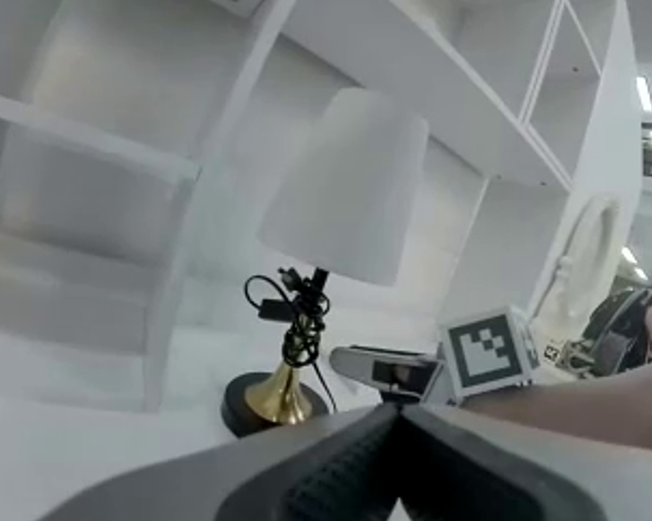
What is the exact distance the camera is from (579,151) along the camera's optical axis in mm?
572

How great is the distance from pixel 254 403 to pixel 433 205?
1.895 ft

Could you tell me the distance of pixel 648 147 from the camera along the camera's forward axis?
299.4cm

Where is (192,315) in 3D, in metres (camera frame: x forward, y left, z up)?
(0.544, 0.225, -0.091)

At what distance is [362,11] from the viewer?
332 millimetres

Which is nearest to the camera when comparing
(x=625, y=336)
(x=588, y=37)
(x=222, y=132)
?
(x=222, y=132)

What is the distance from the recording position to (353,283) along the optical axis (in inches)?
27.01

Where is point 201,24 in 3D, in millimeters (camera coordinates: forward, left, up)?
(413, 196, 337)

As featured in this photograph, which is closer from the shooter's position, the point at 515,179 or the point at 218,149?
the point at 218,149

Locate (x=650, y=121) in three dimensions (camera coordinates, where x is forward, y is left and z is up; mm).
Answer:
(2946, -4505, 2036)

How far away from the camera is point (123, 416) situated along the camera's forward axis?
30.5cm

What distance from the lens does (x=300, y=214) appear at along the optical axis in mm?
295

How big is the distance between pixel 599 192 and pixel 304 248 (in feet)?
5.388

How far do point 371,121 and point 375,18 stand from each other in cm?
17.7

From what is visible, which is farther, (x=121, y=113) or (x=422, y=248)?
(x=422, y=248)

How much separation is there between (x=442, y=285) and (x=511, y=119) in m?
0.485

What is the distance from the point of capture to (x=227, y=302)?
0.571 m

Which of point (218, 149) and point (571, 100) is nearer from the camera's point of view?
point (218, 149)

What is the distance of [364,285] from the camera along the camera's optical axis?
0.701m

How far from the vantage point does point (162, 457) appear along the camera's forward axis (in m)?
0.278

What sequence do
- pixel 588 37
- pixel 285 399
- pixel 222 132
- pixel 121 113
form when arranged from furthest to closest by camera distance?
1. pixel 588 37
2. pixel 121 113
3. pixel 285 399
4. pixel 222 132

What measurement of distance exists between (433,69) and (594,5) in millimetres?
724

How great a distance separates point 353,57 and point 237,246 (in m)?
0.362
